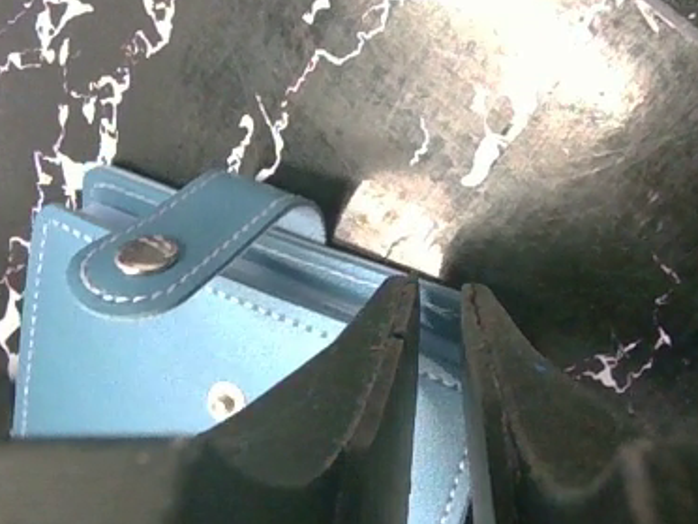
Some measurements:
What's the depth of the spot at [167, 173] in this frame? In centimetres, please.
Answer: 18.5 centimeters.
So how far is the spot at [239, 72] from the spot at [436, 491]? In centimetres, please.
Answer: 9.1 centimeters.
Where along the depth axis is the spot at [436, 491], counting from the camera? In centimetres, please.
Answer: 15.1 centimeters.
Say the depth of the spot at [239, 72]. In centimetres, please.
Answer: 16.7 centimeters.
dist the spot at [167, 173] to the spot at [361, 254]? In centimetres, please.
Answer: 5.0 centimeters.
Report the depth value at the spot at [363, 487]. In centimetres, please.
Answer: 7.1 centimeters.
Give me the range from the camera to the spot at [45, 126]. In centimetres, please.
Answer: 20.0 centimeters.
how far away is the spot at [361, 254] from the camera in this shot
In centimetres, please.
Answer: 16.5 centimeters.
